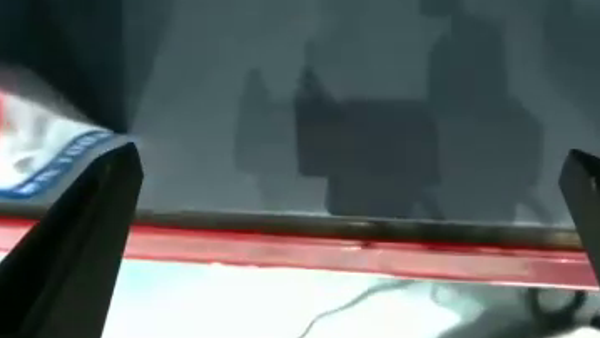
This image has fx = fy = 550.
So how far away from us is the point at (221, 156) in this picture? 25.9 cm.
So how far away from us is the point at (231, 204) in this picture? 25.7 cm.
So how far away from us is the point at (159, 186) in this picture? 26.4 cm.
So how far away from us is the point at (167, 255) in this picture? 26.8 cm.
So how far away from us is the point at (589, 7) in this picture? 23.4 cm.
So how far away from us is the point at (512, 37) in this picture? 23.9 cm.
